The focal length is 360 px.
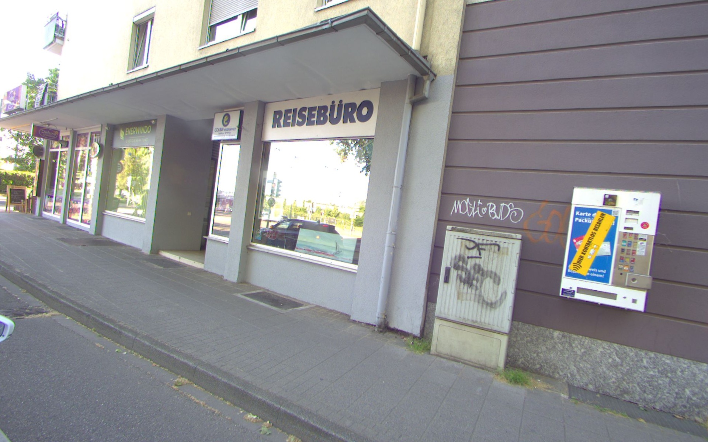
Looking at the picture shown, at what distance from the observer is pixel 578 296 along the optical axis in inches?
135

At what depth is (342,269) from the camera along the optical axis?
17.2ft

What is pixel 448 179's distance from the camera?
4329mm

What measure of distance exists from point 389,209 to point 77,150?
41.3ft

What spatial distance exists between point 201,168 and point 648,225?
8.97 m

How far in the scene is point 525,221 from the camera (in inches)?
155

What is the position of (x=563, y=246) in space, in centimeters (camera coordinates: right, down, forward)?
(214, 15, 375)

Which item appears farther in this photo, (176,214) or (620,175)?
(176,214)

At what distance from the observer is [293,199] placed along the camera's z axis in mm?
9005

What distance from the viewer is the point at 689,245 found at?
3281 millimetres

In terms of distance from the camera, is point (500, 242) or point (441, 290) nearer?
point (500, 242)

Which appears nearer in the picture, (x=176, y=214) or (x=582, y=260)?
(x=582, y=260)

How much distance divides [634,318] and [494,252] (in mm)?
1391

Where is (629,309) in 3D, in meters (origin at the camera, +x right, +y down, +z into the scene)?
(2.45, 0.68, 3.25)

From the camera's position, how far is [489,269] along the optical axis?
376 cm

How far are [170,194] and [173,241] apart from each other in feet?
3.57

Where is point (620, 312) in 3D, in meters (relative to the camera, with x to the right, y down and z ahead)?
(2.53, 0.75, 3.48)

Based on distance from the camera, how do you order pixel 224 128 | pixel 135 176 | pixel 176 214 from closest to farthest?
pixel 224 128
pixel 176 214
pixel 135 176

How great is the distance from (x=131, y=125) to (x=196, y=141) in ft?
7.79

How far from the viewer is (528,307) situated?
3.86 m

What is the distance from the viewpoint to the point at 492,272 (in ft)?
12.3

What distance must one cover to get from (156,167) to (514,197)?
7.95m

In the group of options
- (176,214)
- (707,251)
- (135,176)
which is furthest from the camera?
(135,176)
